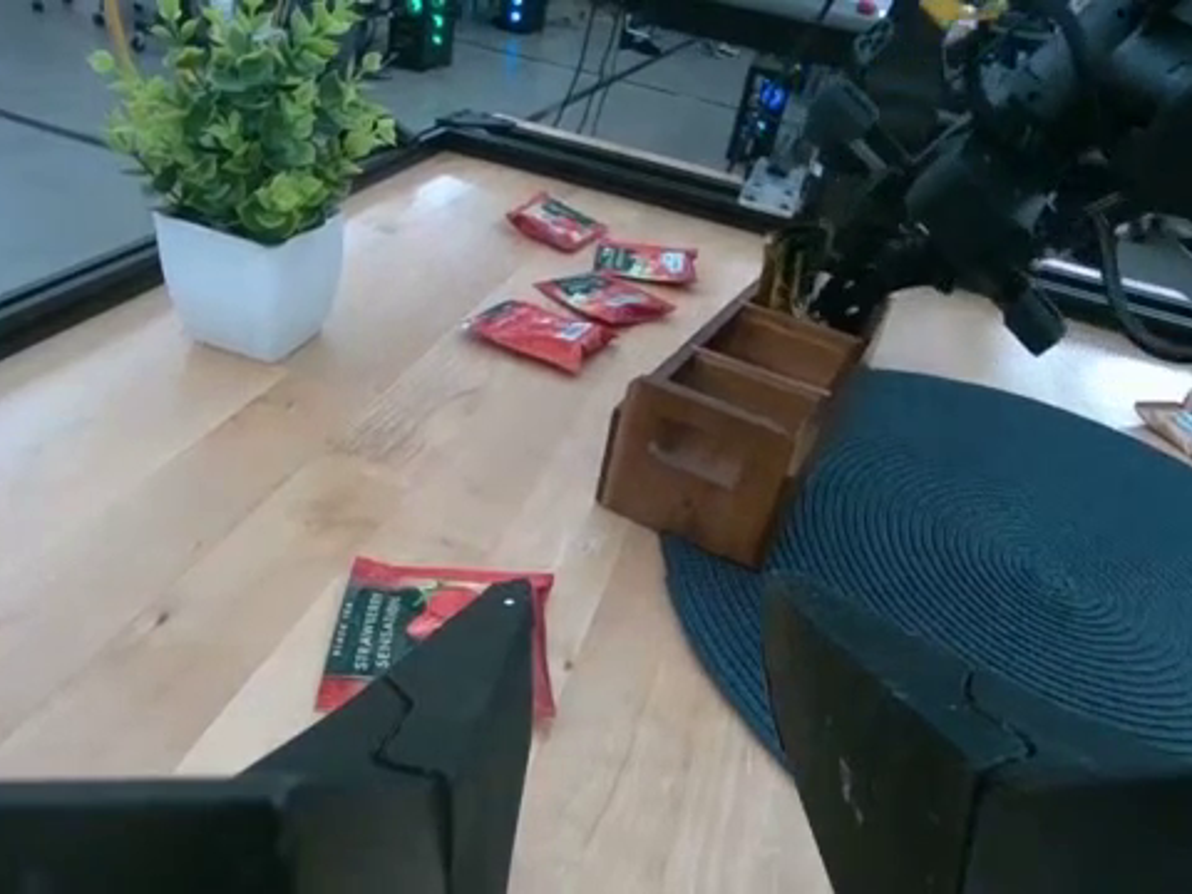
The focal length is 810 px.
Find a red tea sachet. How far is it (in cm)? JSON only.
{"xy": [607, 299], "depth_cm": 52.4}
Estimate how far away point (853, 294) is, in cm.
45.1
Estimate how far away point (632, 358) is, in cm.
48.0
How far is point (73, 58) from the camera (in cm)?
353.0
